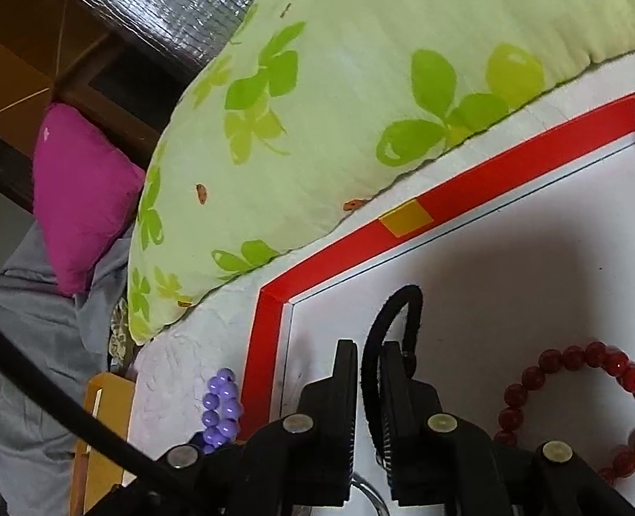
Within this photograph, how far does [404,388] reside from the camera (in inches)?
3.64

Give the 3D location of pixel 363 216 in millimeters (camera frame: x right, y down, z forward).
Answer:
(33, -30, 267)

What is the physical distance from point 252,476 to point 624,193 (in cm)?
17.0

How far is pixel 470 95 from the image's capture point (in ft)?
0.622

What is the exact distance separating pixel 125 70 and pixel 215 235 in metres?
0.760

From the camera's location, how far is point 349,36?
0.684 ft

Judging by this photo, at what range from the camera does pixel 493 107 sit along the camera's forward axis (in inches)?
7.50

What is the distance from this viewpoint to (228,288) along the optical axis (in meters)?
0.407

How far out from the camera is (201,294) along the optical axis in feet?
1.374

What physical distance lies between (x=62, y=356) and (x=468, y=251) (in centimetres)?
85.4

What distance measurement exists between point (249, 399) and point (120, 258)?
1.988ft

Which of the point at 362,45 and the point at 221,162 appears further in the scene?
the point at 221,162

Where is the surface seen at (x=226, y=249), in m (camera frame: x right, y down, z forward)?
(-0.083, -0.008, 0.336)

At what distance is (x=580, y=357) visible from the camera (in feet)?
0.351

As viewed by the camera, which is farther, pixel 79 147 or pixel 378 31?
pixel 79 147

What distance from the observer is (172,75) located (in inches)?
33.90

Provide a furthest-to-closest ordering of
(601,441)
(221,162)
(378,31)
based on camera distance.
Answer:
(221,162)
(378,31)
(601,441)
